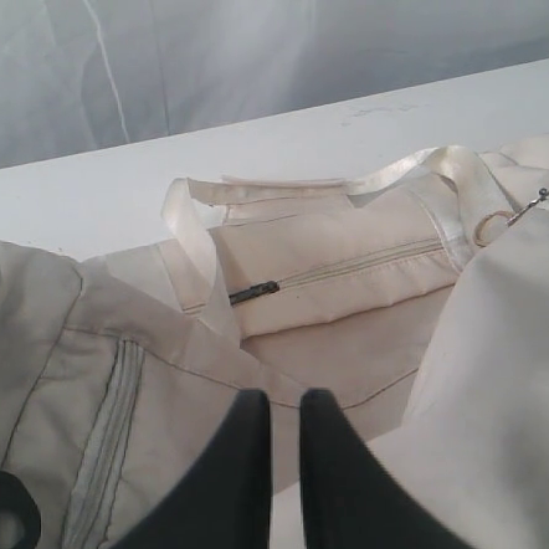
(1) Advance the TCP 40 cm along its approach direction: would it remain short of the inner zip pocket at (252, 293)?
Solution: No.
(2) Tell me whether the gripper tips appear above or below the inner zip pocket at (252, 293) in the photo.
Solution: Below.
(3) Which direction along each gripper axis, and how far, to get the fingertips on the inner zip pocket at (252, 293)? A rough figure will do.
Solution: Left by 2 cm, then down by 10 cm, then forward by 30 cm.
